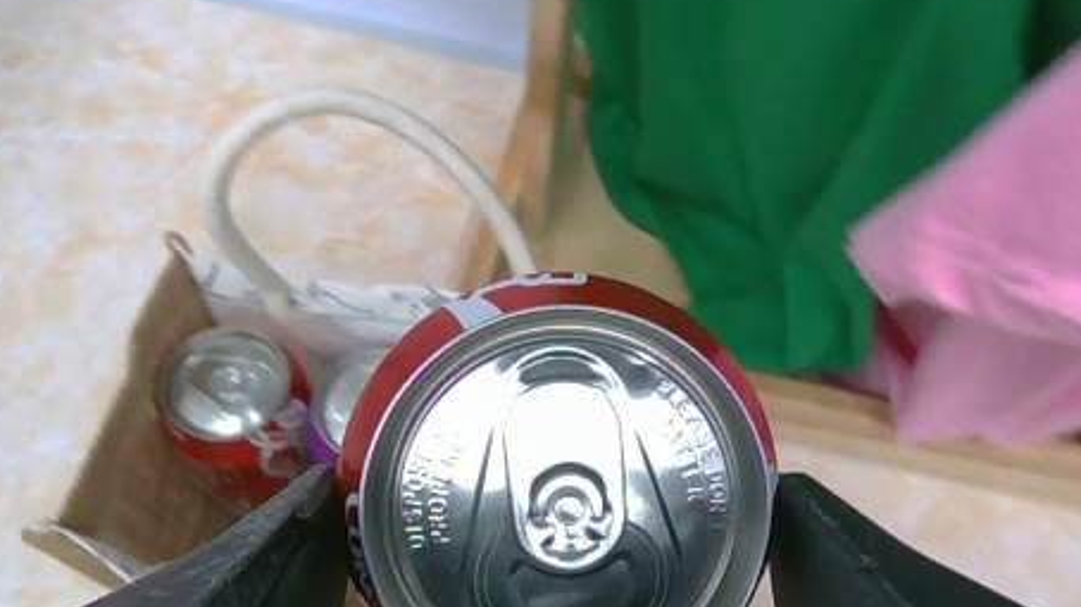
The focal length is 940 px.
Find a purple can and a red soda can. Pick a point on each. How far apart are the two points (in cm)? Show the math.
Purple can: at (320, 417), depth ≈ 40.3 cm
Red soda can: at (558, 470), depth ≈ 12.2 cm
Gap in the image plane ≈ 11.4 cm
Depth gap = 40.3 - 12.2 = 28.1 cm
Total distance = √(gap in the image plane² + depth gap²) = √(11.4² + 28.1²) = 30.3 cm
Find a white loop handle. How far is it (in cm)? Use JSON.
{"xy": [332, 101], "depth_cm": 32.9}
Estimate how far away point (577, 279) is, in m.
0.130
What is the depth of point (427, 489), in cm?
12.2
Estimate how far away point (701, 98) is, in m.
0.487
